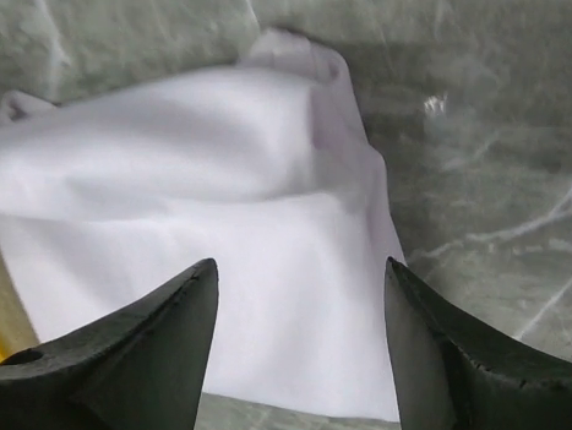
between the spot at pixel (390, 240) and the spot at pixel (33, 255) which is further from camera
spot at pixel (33, 255)

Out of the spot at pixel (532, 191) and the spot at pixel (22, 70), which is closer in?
spot at pixel (532, 191)

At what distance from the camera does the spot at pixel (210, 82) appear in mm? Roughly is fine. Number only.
164

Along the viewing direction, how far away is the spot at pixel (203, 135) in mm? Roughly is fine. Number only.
163

